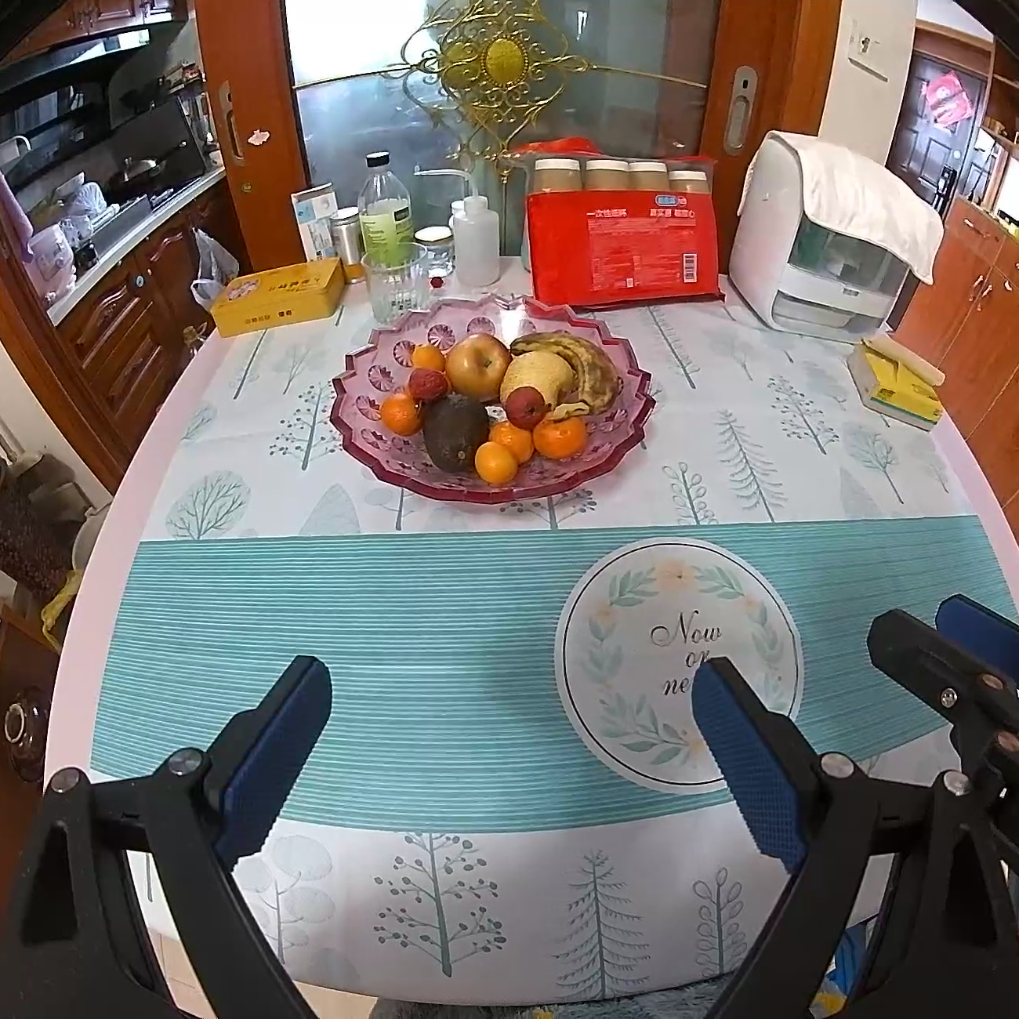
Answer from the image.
I need the width of the dark avocado.
A: 3.5 cm
B: 5.3 cm
B
The white appliance at 811,281 or the dark avocado, which one's closer?
A: the white appliance
B: the dark avocado
B
Estimate how far from the lens the apple at 480,359 is.
A: 42.6 cm
B: 96.7 cm
C: 64.2 cm
D: 28.3 cm
A
Please tell me the depth of the yellow box at 306,291 as seen from the camera.
A: 11.4 cm
B: 54.2 cm
C: 5.2 cm
D: 24.9 cm
B
